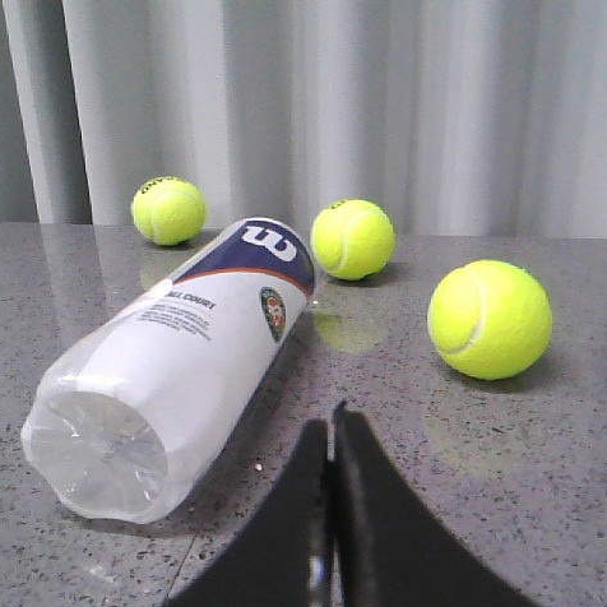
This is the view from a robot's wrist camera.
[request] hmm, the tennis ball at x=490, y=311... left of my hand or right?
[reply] Confirmed: right.
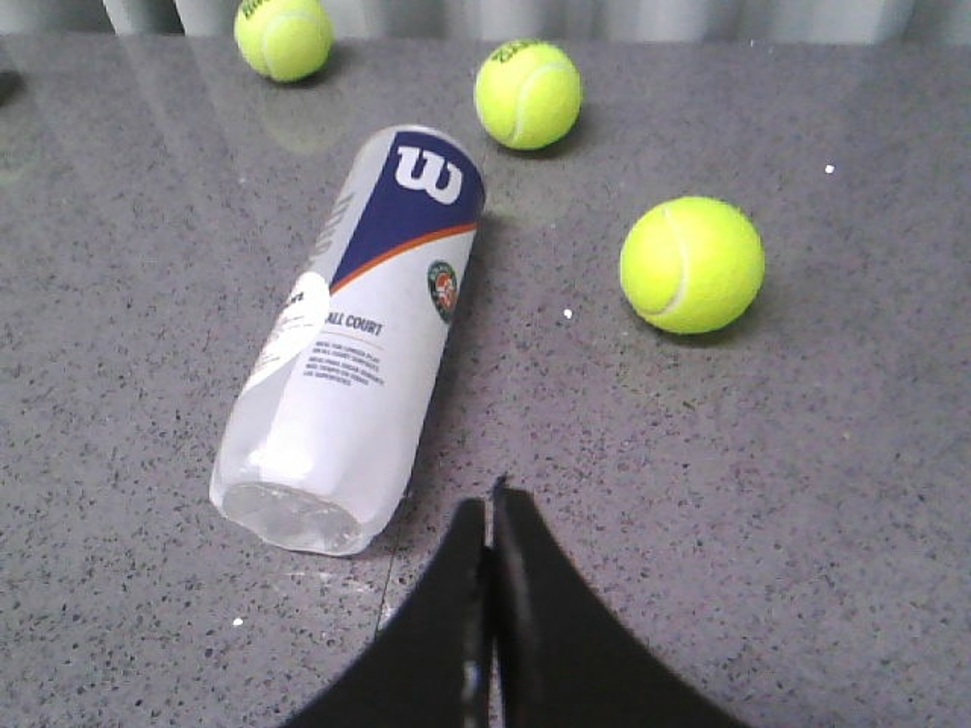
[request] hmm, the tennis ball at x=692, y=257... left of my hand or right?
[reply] Confirmed: right.
